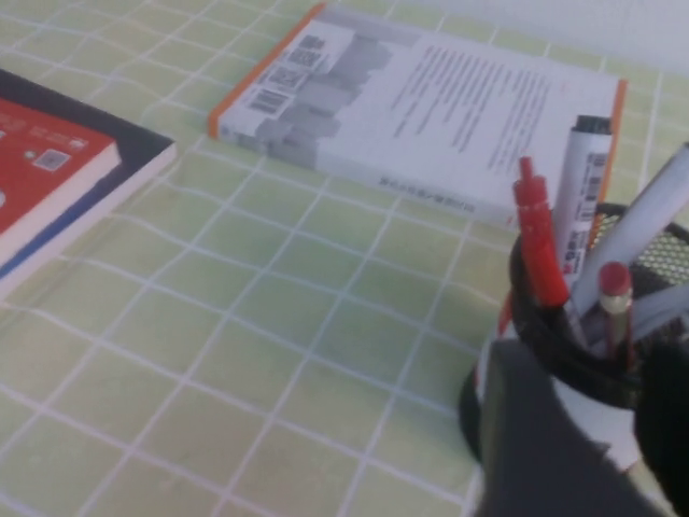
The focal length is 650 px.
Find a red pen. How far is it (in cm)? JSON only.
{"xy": [538, 248], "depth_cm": 22.9}
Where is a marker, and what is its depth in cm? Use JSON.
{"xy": [582, 183], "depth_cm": 24.8}
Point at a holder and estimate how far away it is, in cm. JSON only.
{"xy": [571, 360], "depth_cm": 22.5}
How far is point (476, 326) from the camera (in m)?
0.348
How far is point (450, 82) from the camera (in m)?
0.486
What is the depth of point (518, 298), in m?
0.241
